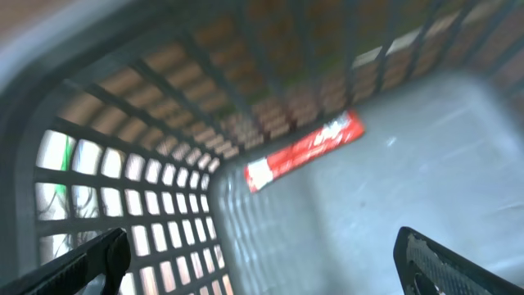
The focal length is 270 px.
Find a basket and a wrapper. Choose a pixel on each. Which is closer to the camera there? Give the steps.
Basket: pixel (164, 107), depth ≈ 20.2 cm
Wrapper: pixel (303, 152), depth ≈ 33.0 cm
Compare the depths: 20.2 < 33.0
Closer: basket
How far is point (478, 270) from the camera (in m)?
0.064
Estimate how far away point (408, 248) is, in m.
0.086
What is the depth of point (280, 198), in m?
0.331
